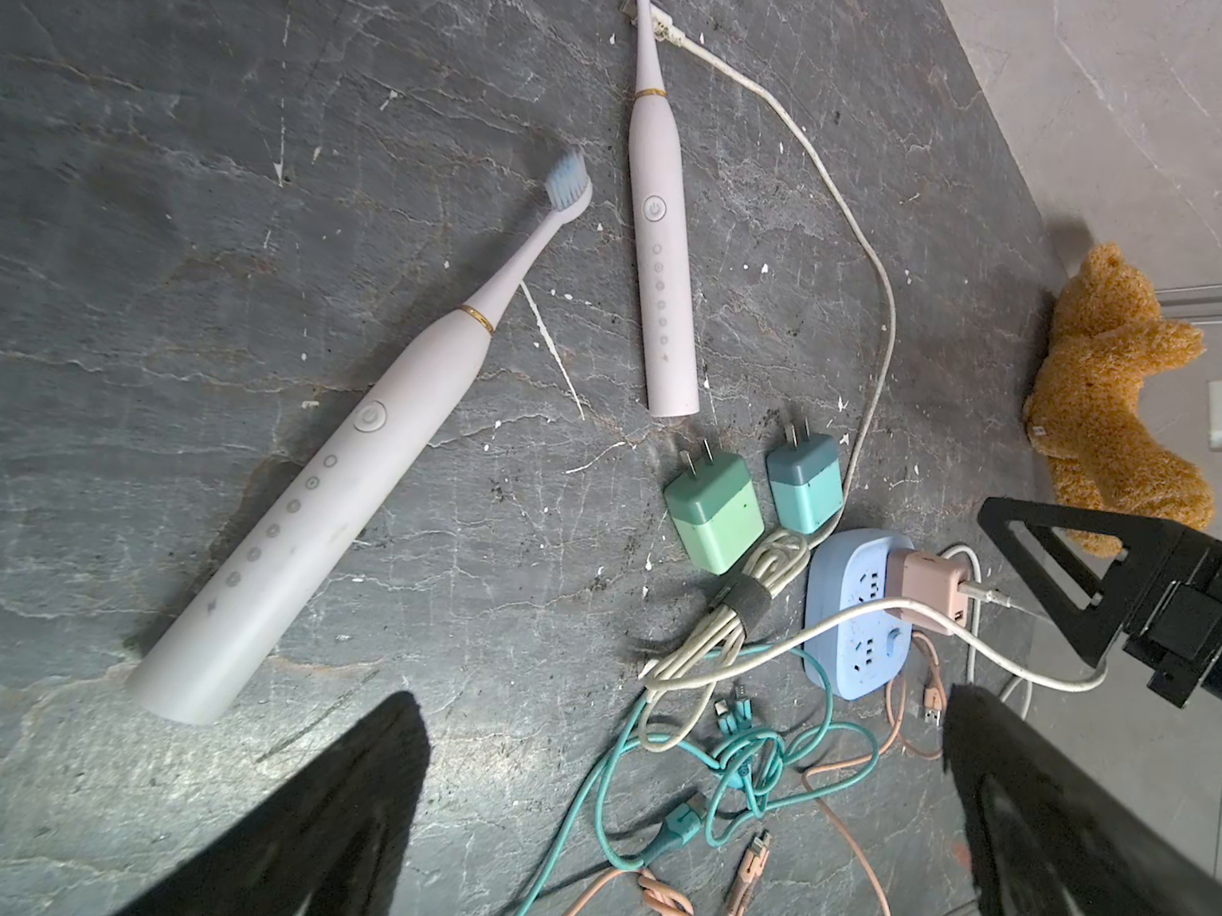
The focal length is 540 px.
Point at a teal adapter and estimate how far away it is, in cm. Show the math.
Position in the image: (804, 463)
Endpoints: (769, 482), (840, 475)
Apparent size = √((840 - 769)² + (482 - 475)²) = 71 px
Real size ≈ 4.4 cm
Distance from the camera = focal length · real size / apparent size = 540 · 4.4 / 71 = 33.5 cm
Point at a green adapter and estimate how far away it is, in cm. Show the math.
Position in the image: (714, 507)
Endpoints: (700, 462), (732, 565)
Apparent size = √((732 - 700)² + (565 - 462)²) = 108 px
Real size ≈ 5.2 cm
Distance from the camera = focal length · real size / apparent size = 540 · 5.2 / 108 = 26.0 cm
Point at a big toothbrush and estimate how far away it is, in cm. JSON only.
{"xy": [215, 647], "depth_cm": 14.7}
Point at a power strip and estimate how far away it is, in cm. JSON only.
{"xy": [863, 650], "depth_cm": 35.0}
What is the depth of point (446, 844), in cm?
21.2
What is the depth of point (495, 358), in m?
0.21
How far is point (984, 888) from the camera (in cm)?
8.5
